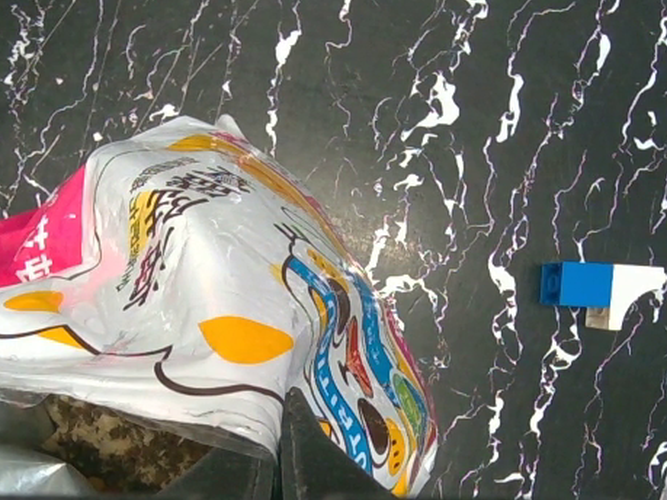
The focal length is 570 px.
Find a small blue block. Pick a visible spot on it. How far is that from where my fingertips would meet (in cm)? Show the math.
Where the fingertips would meet: pixel (279, 401), depth ≈ 14.9 cm
Small blue block: pixel (573, 284), depth ≈ 41.2 cm
Ahead = object depth − fingertip depth = 41.2 − 14.9 = 26.3 cm
Right of the fingertips ≈ 21.1 cm
Down from the fingertips ≈ -5.0 cm
Total distance = √(ahead² + right² + down²) = √(26.3² + 21.1² + (-5.0)²) = 34.1 cm
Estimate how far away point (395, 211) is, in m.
0.435
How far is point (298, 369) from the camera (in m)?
0.145
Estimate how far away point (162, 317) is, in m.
0.141
